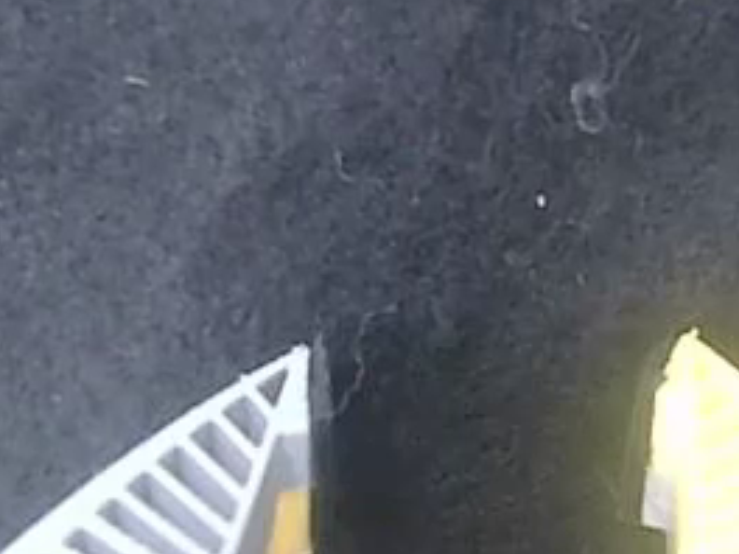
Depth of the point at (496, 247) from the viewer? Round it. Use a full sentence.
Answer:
From the viewpoint of this photo, the point at (496, 247) is 6 inches away.
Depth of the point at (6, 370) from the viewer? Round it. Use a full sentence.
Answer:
From the viewpoint of this photo, the point at (6, 370) is 6 inches away.
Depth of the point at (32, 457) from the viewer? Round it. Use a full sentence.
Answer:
From the viewpoint of this photo, the point at (32, 457) is 6 inches away.
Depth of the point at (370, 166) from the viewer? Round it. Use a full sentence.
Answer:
From the viewpoint of this photo, the point at (370, 166) is 6 inches away.
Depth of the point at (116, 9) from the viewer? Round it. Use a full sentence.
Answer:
From the viewpoint of this photo, the point at (116, 9) is 6 inches away.
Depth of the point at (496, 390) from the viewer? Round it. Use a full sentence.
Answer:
From the viewpoint of this photo, the point at (496, 390) is 6 inches away.
